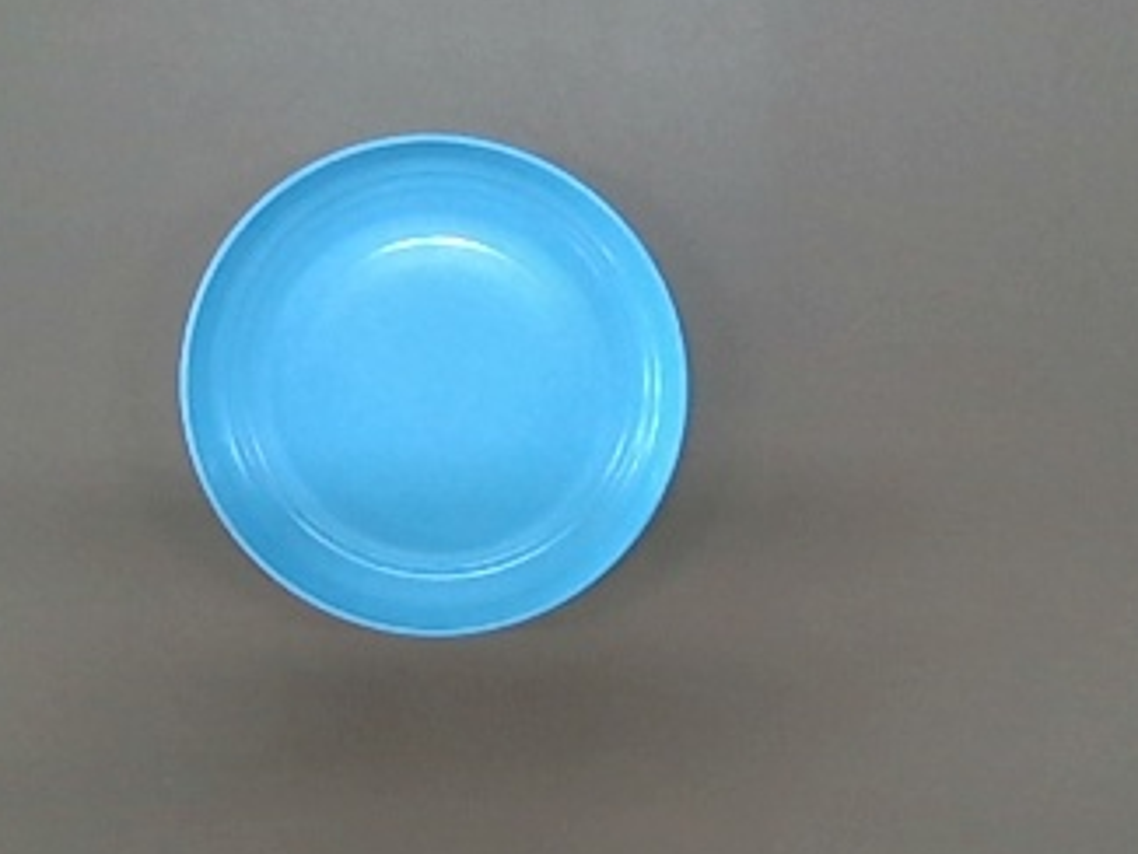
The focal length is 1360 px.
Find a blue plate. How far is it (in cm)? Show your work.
Location: (435, 376)
Opposite edges: (183, 386), (684, 386)
Size in the image = 684 - 183 = 501 px
Real size ≈ 19.5 cm
Distance from the camera = focal length * real size / size in the image = 1360 * 19.5 / 501 = 52.9 cm
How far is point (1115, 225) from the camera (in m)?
0.55
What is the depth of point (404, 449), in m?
0.55
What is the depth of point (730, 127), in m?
0.54
